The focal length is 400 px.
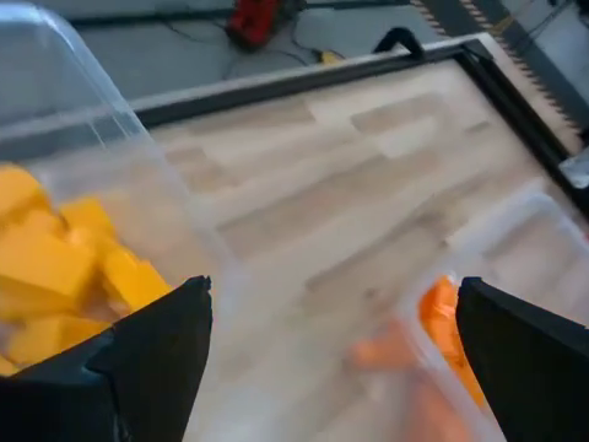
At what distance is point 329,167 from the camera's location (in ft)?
1.691

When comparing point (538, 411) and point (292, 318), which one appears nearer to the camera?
point (538, 411)

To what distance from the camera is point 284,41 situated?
1938 mm

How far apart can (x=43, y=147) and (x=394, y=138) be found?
1.453 ft

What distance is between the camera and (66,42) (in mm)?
275

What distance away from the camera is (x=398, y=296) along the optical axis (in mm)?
463

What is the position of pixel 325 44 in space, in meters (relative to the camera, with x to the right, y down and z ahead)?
(0.162, -0.906, 2.045)

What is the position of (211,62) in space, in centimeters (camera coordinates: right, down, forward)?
(-35.1, -67.5, 169.6)

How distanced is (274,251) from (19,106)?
0.862 feet

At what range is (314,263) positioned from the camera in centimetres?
44.2

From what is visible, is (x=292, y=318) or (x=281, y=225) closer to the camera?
(x=292, y=318)

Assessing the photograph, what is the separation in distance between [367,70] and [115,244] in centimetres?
47.0

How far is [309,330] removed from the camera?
404mm

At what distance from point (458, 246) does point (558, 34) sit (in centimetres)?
330.5

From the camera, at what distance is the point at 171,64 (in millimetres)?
1610

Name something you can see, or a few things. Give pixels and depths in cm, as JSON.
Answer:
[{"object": "yellow blocks", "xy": [27, 264], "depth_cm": 28.6}]

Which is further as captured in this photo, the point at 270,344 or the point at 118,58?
the point at 118,58

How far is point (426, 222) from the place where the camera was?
53.4 centimetres
